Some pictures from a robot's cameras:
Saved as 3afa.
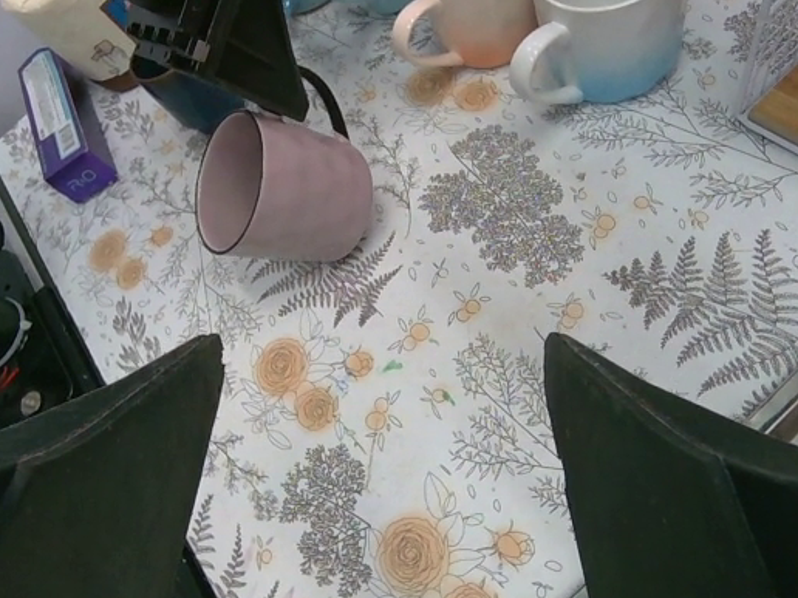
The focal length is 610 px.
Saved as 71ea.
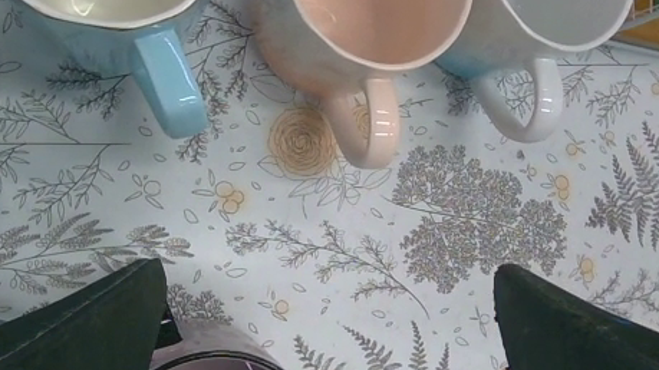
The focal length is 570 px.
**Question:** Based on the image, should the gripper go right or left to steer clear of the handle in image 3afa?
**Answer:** Left

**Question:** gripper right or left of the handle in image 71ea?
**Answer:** Right

